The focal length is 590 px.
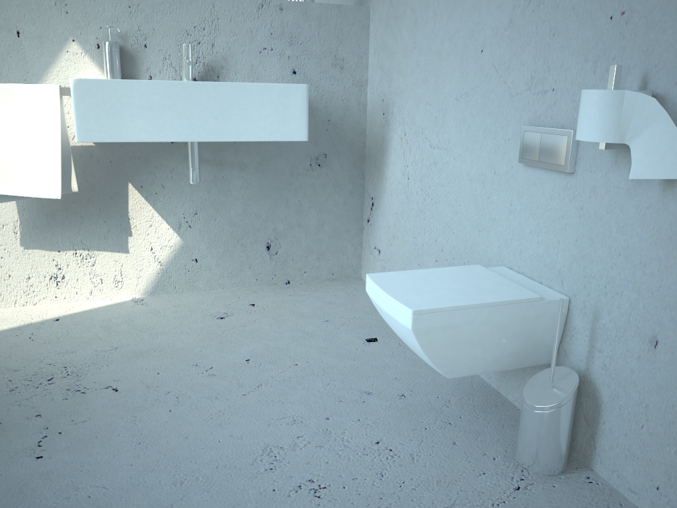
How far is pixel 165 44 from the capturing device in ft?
7.56

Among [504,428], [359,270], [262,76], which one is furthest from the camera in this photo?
[359,270]

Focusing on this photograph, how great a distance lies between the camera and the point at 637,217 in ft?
4.07

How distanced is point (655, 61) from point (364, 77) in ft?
5.13

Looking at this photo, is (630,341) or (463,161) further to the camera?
(463,161)

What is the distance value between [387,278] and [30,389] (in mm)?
1113

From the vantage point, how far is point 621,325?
1.31m

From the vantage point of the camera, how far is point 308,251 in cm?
273

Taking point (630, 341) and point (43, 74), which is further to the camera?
point (43, 74)

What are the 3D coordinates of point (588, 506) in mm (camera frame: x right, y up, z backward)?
(550, -556, -1293)

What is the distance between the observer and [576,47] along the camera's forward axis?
138cm

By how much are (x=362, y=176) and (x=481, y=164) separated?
98 cm

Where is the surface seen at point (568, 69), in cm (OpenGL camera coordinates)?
(55, 44, -141)

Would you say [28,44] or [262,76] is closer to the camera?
[28,44]

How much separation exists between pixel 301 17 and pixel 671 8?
63.7 inches

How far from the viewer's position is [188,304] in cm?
245

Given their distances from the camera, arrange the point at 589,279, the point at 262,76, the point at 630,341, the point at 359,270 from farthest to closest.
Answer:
the point at 359,270 → the point at 262,76 → the point at 589,279 → the point at 630,341

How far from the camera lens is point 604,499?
51.8 inches

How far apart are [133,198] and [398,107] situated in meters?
1.14

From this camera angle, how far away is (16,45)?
2.14m

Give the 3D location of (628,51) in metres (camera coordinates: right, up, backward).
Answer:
(0.61, 0.43, -1.24)

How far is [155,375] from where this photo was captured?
1839mm

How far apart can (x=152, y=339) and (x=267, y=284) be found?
712 mm
